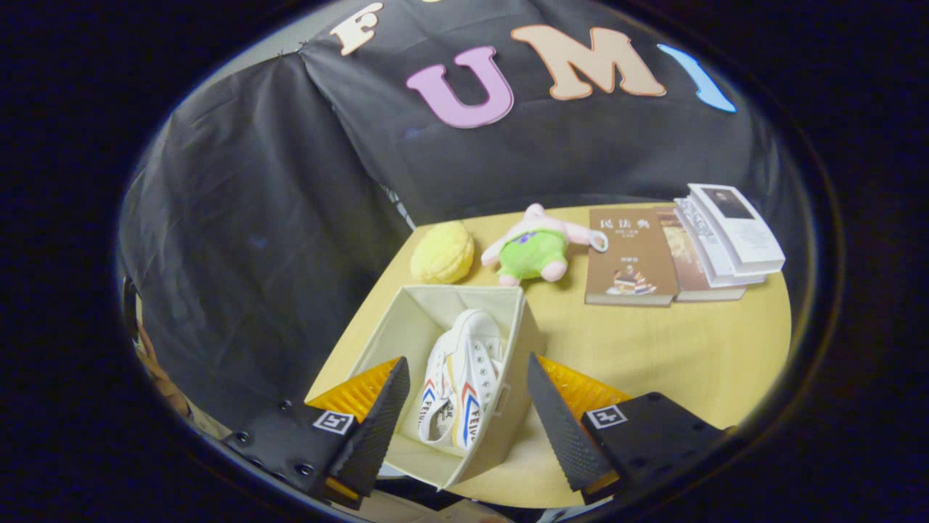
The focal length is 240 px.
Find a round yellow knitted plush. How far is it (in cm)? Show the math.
Location: (443, 252)
Opposite edges: (412, 252), (475, 252)
Size in pixels = 475 - 412 = 63 px
Physical size: about 15.2 cm
Distance = focal length * physical size / size in pixels = 240 * 15.2 / 63 = 57.9 cm
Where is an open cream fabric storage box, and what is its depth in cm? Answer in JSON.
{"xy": [417, 323], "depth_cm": 37.3}
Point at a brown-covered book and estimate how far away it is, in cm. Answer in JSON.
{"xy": [630, 258], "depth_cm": 37.3}
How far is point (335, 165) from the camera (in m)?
0.705
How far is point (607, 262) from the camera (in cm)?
39.2
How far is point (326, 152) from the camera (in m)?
0.674
